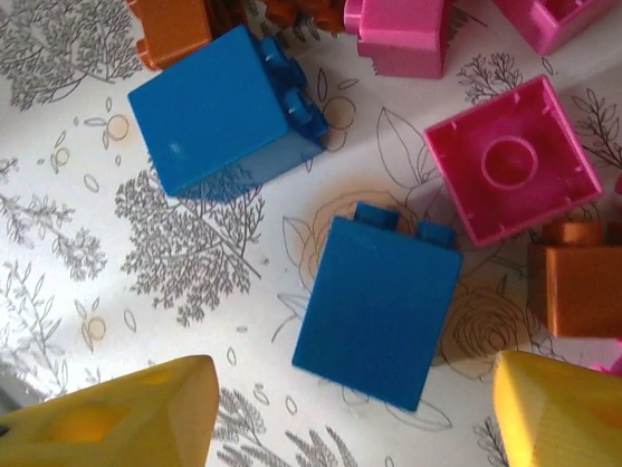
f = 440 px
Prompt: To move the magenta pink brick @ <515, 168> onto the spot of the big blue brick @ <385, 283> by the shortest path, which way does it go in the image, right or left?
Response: left

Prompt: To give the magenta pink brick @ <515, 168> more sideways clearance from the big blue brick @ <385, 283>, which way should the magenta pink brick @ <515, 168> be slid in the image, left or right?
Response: right

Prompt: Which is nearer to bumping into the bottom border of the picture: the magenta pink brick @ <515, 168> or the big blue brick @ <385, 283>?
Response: the big blue brick

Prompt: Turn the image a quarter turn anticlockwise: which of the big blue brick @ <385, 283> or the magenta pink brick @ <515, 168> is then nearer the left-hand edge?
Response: the magenta pink brick

